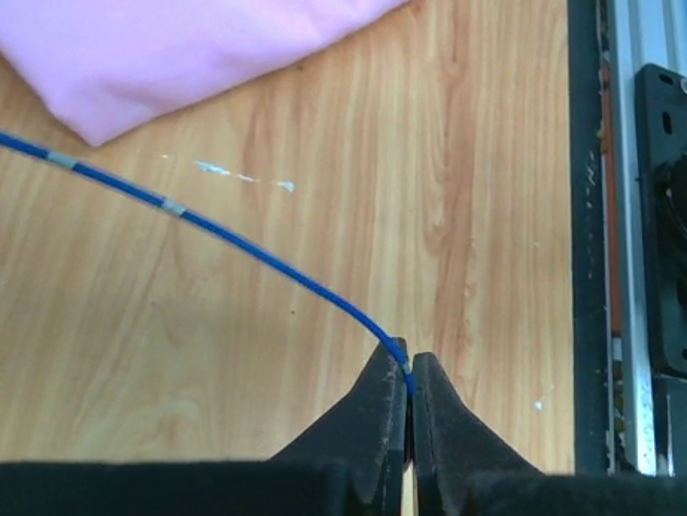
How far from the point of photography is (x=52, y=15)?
25.3 cm

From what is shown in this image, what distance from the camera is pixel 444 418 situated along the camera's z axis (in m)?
0.10

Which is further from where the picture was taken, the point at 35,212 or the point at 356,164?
the point at 356,164

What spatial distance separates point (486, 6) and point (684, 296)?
19.9 centimetres

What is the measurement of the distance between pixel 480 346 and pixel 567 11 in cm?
24.5

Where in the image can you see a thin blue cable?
[114,184]

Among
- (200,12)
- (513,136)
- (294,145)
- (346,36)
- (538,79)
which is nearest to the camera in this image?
(200,12)

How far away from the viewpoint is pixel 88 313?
0.24 m

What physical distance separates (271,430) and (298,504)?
0.22 meters

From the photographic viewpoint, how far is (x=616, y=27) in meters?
0.41

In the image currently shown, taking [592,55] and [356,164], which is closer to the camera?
[356,164]

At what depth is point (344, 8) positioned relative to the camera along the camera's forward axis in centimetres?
31.1

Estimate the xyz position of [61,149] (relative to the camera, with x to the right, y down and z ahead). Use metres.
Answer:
(-0.109, -0.042, 0.265)

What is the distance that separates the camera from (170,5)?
27.1 centimetres

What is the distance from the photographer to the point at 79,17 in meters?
0.26

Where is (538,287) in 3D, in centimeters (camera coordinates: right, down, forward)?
(9.5, 1.4, 30.5)

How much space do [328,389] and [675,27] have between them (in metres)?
0.36

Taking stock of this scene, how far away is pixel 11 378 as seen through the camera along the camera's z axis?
0.23 metres
